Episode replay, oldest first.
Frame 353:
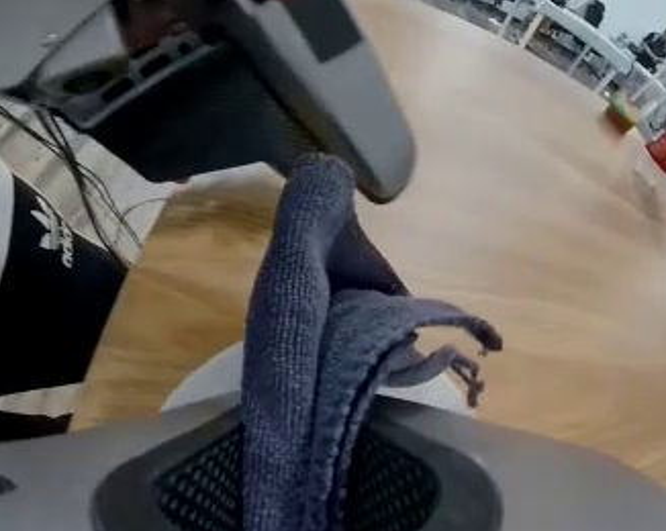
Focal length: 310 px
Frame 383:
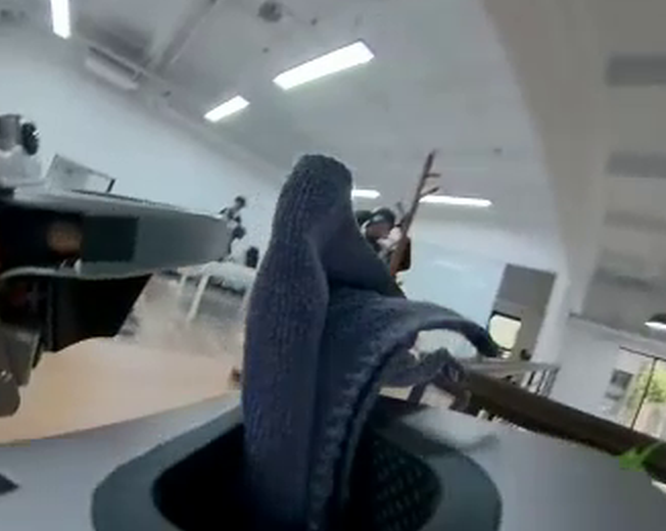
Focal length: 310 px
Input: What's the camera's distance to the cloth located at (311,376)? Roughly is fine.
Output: 0.08 m.
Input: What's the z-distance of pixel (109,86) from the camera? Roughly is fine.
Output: 4.13 m.
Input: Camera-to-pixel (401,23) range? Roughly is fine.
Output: 2.58 m.
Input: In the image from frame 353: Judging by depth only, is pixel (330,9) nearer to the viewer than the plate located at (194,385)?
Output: Yes.
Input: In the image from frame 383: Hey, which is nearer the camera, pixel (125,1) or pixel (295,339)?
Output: Pixel (295,339).
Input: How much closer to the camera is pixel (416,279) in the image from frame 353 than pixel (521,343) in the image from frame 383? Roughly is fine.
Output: 4.49 m.
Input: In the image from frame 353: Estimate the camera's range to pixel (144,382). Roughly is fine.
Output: 0.11 m.
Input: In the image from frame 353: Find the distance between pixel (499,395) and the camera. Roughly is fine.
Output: 0.16 m.
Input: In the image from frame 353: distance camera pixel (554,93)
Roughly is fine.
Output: 0.42 m.
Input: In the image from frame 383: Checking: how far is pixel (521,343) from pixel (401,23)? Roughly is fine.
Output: 4.83 m.
